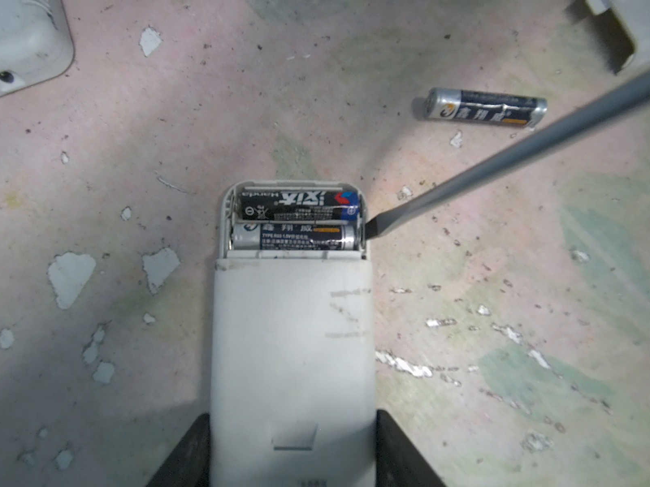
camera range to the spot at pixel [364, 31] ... 5.1 inches
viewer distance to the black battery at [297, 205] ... 3.8 inches
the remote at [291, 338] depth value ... 3.3 inches
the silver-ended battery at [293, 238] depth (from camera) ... 3.7 inches
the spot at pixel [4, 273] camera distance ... 3.6 inches
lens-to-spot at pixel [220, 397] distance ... 3.1 inches
